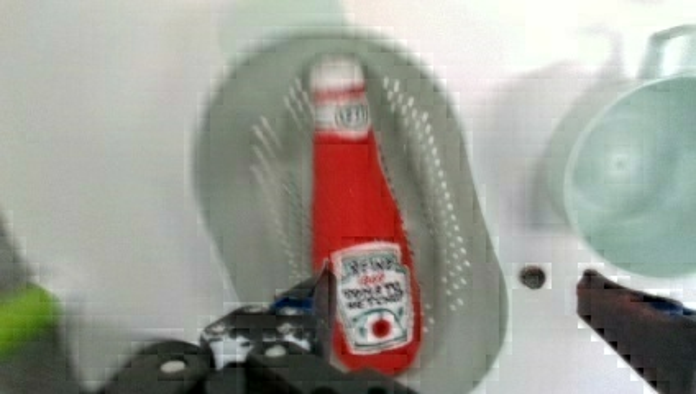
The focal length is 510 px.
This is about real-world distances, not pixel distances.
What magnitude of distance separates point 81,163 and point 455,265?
0.280m

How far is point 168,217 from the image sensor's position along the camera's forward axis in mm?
368

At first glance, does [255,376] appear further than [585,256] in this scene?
No

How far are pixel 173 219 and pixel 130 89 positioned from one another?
0.100 meters

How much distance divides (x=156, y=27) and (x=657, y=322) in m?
0.367

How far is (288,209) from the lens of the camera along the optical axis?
0.373m

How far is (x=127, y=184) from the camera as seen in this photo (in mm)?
367

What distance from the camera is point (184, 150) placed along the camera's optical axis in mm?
372

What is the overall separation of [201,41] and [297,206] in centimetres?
14.0

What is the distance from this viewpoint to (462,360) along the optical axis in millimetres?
364

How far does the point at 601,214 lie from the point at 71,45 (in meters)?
0.406

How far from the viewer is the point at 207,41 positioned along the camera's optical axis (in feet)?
1.222

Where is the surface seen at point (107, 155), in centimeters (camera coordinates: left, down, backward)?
(18.0, -2.7, -36.7)

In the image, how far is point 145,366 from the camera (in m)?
0.097

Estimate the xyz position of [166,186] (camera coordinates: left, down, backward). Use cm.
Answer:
(13.8, -0.5, -37.0)

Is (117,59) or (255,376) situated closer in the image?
(255,376)

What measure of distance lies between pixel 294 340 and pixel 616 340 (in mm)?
98

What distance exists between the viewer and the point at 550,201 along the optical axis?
383 mm

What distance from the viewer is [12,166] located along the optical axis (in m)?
0.359

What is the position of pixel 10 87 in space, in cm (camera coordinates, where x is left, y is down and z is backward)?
(25.0, -7.6, -36.4)
